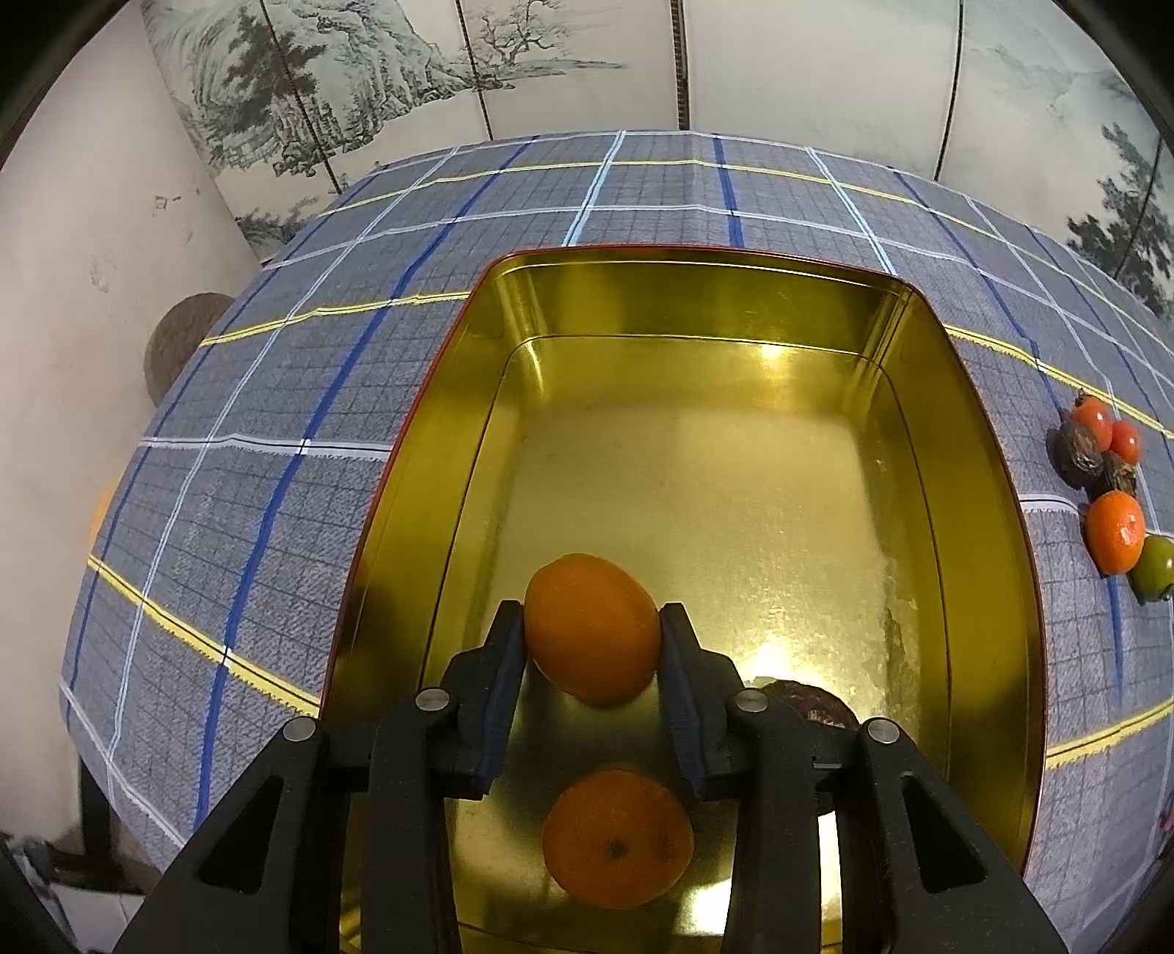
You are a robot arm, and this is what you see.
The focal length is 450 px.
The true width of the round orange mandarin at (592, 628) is 3.2cm.
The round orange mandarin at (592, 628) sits 9.9cm from the camera.
